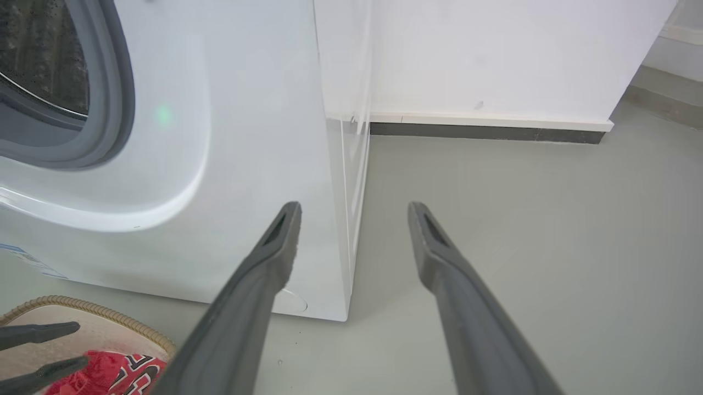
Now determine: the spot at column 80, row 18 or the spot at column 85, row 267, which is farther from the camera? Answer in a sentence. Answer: Of the spot at column 80, row 18 and the spot at column 85, row 267, the one with the larger depth is the spot at column 85, row 267.
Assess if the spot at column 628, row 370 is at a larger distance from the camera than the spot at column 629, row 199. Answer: Nope.
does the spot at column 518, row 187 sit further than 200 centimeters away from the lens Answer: Nope.
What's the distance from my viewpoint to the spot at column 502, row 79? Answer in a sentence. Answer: The camera sees the spot at column 502, row 79 at a depth of 70.8 centimeters.
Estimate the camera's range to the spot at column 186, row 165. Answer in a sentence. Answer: The spot at column 186, row 165 sits 24.6 centimeters from the camera.
